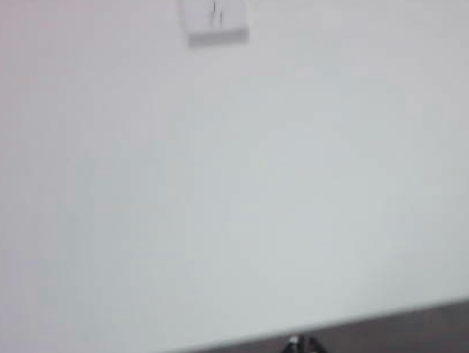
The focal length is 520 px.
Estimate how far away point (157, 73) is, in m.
0.741
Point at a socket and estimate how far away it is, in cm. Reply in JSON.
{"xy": [212, 2], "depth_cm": 73.1}
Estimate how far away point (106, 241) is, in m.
0.783
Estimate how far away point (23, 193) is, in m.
0.746
